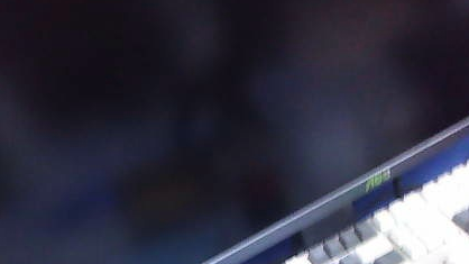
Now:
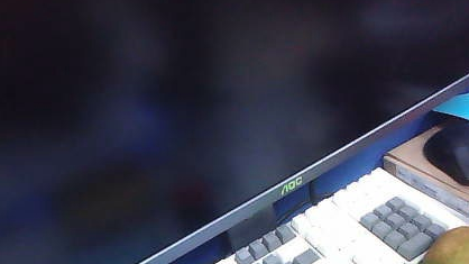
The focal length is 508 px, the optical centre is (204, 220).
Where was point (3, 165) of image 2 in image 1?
[63, 157]
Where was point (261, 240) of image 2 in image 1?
[338, 239]
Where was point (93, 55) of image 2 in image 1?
[159, 35]
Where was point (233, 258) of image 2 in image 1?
[307, 258]
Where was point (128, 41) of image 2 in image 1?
[197, 17]
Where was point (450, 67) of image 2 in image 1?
out of view
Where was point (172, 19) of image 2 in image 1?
out of view
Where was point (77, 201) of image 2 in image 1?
[141, 196]
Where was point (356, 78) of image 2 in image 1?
[457, 55]
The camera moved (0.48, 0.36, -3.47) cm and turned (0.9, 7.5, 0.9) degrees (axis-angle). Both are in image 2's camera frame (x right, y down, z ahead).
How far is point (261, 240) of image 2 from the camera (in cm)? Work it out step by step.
Same point in image 1: (338, 239)
Lens distortion: small
Corrected for the turn = (338, 239) rotated by (-0.9, -7.5, -0.9) degrees = (269, 245)
Shift in x = 269 - 261 = 8 px, too small to triangulate
Depth by eye ≈ 59.0 cm
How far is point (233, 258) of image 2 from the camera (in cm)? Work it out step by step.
Same point in image 1: (307, 258)
Lens distortion: small
Corrected for the turn = (307, 258) rotated by (-0.9, -7.5, -0.9) degrees = (240, 264)
Shift in x = 240 - 233 = 7 px, too small to triangulate
Depth by eye ≈ 58.2 cm
